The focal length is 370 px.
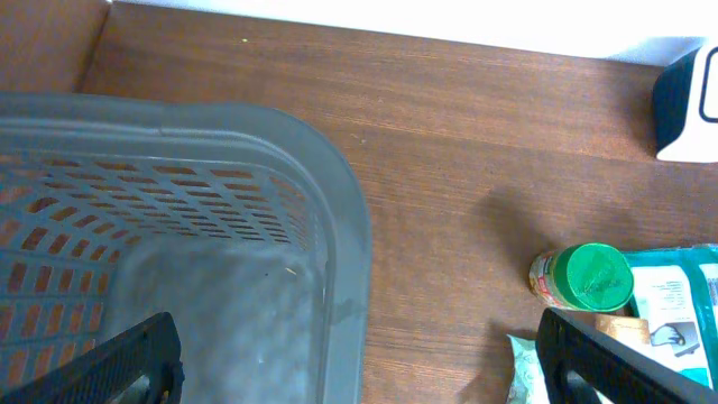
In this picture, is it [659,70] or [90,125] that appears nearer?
[90,125]

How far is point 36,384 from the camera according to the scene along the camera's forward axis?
63 millimetres

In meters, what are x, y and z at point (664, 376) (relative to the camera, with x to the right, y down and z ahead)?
(0.052, 0.030, 0.062)

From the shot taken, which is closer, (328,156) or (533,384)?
(328,156)

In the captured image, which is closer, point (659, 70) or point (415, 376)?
point (415, 376)

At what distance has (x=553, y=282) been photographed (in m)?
0.374

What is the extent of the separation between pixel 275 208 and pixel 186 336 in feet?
0.718

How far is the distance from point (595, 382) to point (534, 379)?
37.7cm

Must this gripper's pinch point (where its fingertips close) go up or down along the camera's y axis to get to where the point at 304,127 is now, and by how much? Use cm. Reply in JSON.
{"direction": "up", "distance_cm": 6.9}

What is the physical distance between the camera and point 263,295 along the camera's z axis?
0.400 metres

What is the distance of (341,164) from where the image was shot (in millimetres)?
167

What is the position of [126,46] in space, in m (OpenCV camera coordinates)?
(-0.333, -0.222, 0.513)

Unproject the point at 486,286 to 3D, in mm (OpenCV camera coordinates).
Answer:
(150, 100, 434)

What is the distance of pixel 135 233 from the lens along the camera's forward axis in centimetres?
39.0

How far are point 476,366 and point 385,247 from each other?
0.169 m

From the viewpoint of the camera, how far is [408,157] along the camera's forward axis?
475 mm

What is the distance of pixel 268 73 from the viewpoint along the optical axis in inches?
19.83

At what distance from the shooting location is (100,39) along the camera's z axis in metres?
0.516

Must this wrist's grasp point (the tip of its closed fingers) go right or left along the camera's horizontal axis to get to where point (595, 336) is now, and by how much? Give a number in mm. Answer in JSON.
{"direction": "right", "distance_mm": 50}

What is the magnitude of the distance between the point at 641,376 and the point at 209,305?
40.7cm

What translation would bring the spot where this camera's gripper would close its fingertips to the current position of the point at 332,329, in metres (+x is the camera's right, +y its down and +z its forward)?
(-0.010, 0.017, 0.052)

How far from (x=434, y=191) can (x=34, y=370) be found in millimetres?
435

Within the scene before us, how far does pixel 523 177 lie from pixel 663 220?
18.2 cm

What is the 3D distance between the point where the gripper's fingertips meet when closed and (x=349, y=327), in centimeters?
5.5

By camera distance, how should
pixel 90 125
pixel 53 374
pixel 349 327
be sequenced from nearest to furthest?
1. pixel 53 374
2. pixel 349 327
3. pixel 90 125

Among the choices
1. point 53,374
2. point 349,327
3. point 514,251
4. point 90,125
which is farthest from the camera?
point 514,251

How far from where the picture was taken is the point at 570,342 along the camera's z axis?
0.078 meters
